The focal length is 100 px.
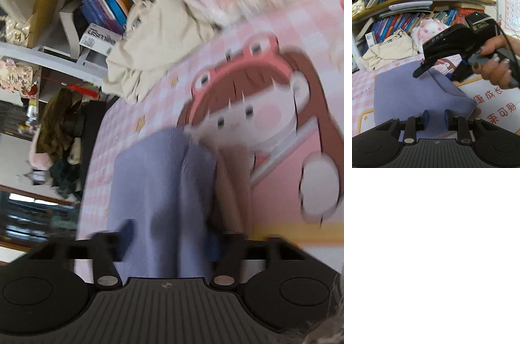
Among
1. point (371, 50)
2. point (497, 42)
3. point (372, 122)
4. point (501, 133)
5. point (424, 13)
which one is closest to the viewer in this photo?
point (501, 133)

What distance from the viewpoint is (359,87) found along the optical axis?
1.040 ft

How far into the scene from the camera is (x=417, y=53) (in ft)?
1.483

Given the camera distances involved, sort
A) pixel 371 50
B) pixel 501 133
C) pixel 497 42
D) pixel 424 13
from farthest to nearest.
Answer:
pixel 424 13 > pixel 371 50 > pixel 497 42 > pixel 501 133

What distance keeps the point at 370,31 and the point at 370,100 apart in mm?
444

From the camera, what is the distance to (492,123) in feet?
0.545

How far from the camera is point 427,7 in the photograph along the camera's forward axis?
383mm

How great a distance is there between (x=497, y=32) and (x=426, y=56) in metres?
0.130

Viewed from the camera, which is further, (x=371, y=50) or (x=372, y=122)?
(x=371, y=50)

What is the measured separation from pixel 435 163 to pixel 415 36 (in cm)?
48.5

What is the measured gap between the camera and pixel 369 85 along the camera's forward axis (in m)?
0.314

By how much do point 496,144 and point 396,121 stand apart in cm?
8.8

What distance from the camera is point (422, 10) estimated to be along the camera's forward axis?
15.52 inches

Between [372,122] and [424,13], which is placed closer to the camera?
[372,122]

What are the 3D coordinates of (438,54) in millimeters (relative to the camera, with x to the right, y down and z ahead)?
(4, -50, 158)

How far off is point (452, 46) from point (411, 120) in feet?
0.412

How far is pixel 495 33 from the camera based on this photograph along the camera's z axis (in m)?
0.124

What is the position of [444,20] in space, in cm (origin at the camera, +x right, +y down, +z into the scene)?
(5.1, -39.2, 50.0)

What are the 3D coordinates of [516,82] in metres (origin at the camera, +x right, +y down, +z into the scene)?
(0.112, -0.005, 0.099)

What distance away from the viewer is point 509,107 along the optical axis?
187 mm

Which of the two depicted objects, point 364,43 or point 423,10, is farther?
point 364,43

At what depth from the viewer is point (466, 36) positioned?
0.134 metres

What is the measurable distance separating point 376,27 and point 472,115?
632 mm
